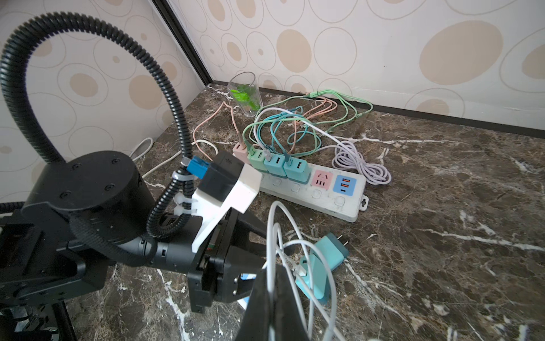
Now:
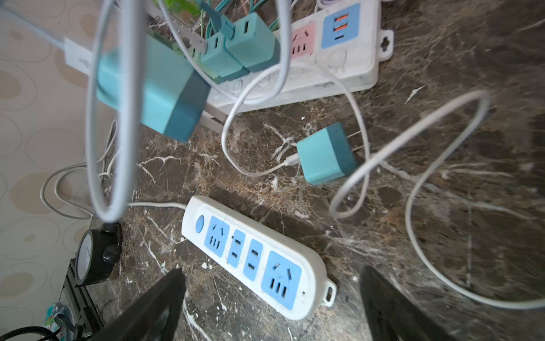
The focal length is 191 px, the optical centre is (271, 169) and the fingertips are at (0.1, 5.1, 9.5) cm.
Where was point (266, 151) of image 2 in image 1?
[282, 229]
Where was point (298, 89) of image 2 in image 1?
[315, 205]
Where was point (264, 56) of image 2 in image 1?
[301, 179]
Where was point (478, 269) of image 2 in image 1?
out of view
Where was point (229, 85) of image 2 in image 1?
[271, 177]
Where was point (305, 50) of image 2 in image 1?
[323, 186]
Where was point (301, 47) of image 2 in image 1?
[321, 182]
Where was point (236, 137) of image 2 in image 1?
[262, 209]
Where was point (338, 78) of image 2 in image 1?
[338, 212]
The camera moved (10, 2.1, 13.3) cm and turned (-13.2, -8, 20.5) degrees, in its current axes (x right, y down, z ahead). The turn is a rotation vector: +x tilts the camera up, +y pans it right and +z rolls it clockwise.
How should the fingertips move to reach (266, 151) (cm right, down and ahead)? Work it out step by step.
Same point in image 1: (282, 229)
Lens distortion: small
With the camera's turn undone = (282, 229) rotated by (13.2, 8, -20.5) degrees = (320, 173)
Shift in x = 320 − 266 = 54 px
Pixels from centre = 320 − 271 = 49 px
Depth = (focal length × move right − pixels from centre × move ahead) / shift = (191 × 10 − 49 × 13.3) / 54 = (1910 − 651.7) / 54 = 1258.3 / 54 = 23.3 cm
Right of the camera = (x − centre x) × depth / focal length = (266 − 271) × 23.3 / 191 = -0.6 cm
Down from the camera = (y − centre y) × depth / focal length = (151 − 169) × 23.3 / 191 = -2.2 cm
From the fingertips = (right, down, depth) − fingertips = (-0.6, -2.2, 23.3) − (0.1, 5.1, 9.5) = (-0.7, -7.3, 13.8) cm
If I closed now, would that point be between the fingertips? no
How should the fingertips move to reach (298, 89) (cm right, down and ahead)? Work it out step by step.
Same point in image 1: (315, 205)
Lens distortion: small, but non-square pixels can throw off triangulation
Estimated depth ≈ 19.7 cm
Right of the camera ≈ 2.8 cm
Down from the camera ≈ -7.7 cm
From the fingertips = (right, down, depth) − fingertips = (2.8, -7.7, 19.7) − (0.1, 5.1, 9.5) = (2.7, -12.8, 10.2) cm
If I closed now, would that point be between the fingertips? no
